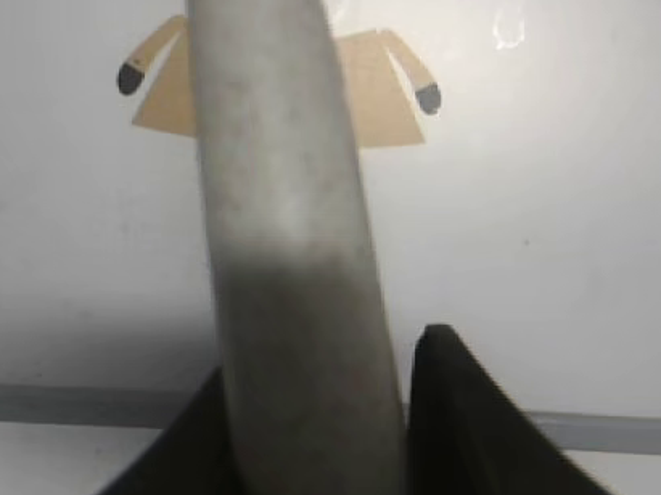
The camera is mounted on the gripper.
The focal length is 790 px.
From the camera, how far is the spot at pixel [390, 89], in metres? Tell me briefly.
The spot at pixel [390, 89] appears at a camera distance of 0.165 m.

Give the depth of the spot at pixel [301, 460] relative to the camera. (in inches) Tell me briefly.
Along the camera's viewing axis, the spot at pixel [301, 460] is 3.5 in out.

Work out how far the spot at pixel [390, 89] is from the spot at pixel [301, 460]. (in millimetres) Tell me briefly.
Between the spot at pixel [390, 89] and the spot at pixel [301, 460], the distance is 97 mm.

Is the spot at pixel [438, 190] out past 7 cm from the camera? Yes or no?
yes

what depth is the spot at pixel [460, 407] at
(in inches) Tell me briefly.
Along the camera's viewing axis, the spot at pixel [460, 407] is 3.6 in out.

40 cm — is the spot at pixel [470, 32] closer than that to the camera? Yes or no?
yes

